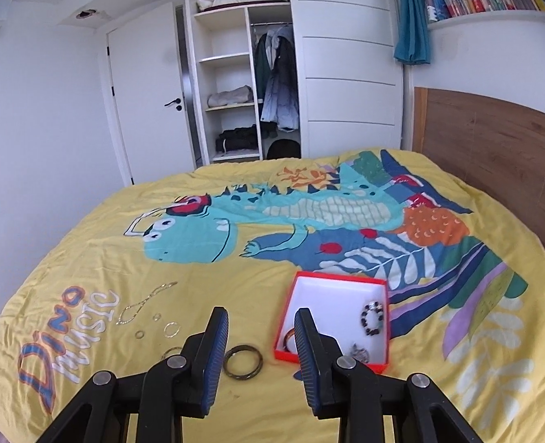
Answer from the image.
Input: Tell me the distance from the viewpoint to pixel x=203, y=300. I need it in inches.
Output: 21.4 inches.
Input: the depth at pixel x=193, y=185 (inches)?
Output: 46.7 inches.
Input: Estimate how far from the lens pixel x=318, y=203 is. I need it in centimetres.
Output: 91.4 centimetres.
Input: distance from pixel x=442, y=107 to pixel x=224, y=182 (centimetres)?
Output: 123.1 centimetres.
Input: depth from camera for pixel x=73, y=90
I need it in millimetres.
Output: 1490 millimetres.
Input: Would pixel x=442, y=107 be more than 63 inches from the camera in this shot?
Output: No.
